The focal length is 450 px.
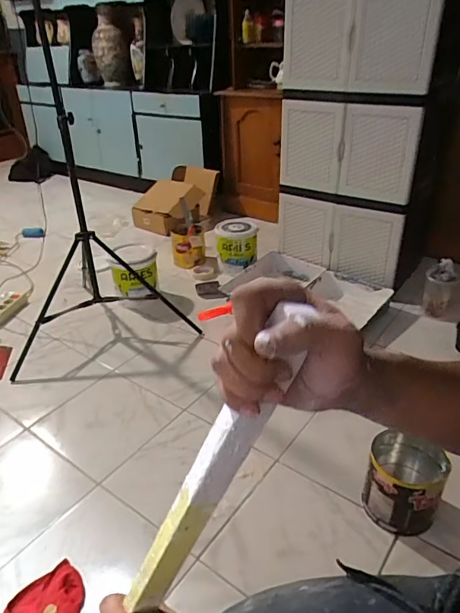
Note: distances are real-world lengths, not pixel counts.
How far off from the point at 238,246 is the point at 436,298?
796 mm

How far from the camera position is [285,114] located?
1.623 m

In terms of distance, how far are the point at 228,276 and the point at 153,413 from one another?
806mm

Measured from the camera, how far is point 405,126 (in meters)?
1.553

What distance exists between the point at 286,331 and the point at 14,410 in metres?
1.247

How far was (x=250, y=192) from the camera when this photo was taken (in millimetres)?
2564

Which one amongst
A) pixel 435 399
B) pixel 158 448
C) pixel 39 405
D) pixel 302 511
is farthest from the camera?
pixel 39 405

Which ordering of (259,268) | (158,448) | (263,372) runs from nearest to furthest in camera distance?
(263,372)
(158,448)
(259,268)

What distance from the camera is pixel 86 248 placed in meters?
1.528

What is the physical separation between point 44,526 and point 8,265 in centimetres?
137.4

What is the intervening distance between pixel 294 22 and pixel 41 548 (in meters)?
1.722

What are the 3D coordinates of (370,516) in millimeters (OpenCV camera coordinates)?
(301, 451, 976)

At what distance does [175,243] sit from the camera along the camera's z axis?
2.010 metres

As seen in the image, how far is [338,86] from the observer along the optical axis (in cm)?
168.3

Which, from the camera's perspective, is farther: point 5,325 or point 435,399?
point 5,325

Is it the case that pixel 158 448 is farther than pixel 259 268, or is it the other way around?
pixel 259 268

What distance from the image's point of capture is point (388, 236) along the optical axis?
5.659 feet

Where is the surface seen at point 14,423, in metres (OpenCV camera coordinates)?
(-0.602, 0.328, 1.269)

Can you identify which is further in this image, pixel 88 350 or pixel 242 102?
pixel 242 102

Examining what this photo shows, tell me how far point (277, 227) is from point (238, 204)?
2.248 ft

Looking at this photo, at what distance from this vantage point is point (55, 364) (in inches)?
57.66

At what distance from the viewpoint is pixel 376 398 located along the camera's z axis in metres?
0.369

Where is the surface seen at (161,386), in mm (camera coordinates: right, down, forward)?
(-203, 237, 1344)
